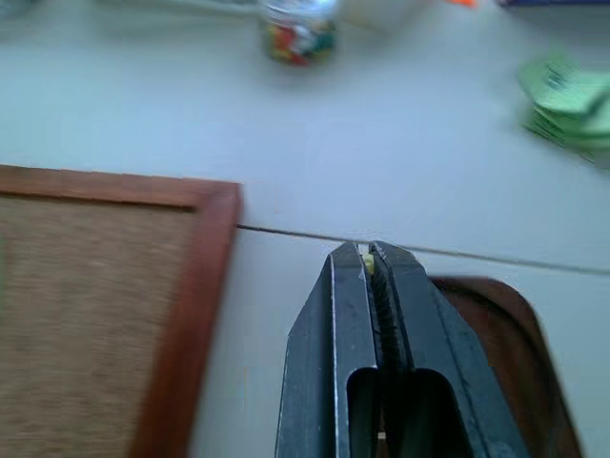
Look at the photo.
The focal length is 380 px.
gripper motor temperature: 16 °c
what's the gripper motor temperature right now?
the gripper motor is at 16 °c.

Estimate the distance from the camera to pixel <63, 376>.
14.4 centimeters

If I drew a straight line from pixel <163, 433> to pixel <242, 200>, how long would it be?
11.2 centimeters

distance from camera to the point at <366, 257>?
8.6 centimeters

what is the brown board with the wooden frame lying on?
it's lying on a white surface.

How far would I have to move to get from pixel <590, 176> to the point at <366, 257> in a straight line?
21.7 centimeters

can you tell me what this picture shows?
a dark gripper with its jaws closed over a white surface, with a wood-framed brown board, a clear container of colorful bits, some green papers or cloth and a dark brown object around it.

